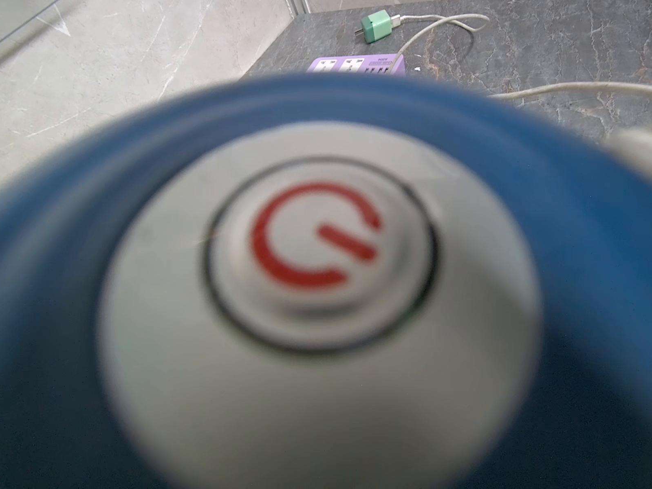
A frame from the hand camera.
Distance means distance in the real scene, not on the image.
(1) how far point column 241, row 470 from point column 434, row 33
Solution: Around 548 millimetres.
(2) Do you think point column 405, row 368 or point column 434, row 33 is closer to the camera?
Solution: Point column 405, row 368 sits closer.
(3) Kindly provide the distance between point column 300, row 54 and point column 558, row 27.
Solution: It comes to 418 millimetres.
